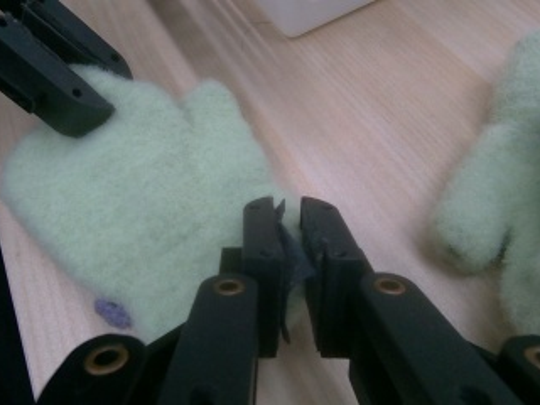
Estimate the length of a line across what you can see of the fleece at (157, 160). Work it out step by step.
Actual size ≈ 7.5 cm
Edges: (68, 270), (221, 84)
Apparent size = √((221 - 68)² + (270 - 84)²) = 241 px
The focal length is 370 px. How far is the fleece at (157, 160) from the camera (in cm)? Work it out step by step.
Distance from the camera = focal length × actual size / apparent size = 370 × 7.5 / 241 = 11.5 cm
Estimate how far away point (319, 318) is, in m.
0.073
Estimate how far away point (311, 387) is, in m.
0.103
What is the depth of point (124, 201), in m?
0.112
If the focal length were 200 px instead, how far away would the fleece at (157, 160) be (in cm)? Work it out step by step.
Distance from the camera = focal length × actual size / apparent size = 200 × 7.5 / 241 = 6.2 cm
